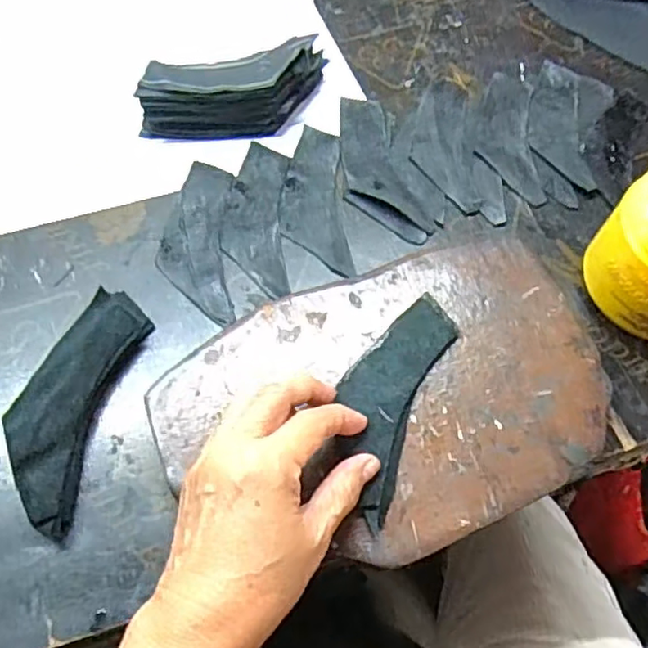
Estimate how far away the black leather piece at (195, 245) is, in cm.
44.6
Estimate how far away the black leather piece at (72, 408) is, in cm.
37.5
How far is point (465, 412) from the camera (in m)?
0.371
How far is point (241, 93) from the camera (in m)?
0.458
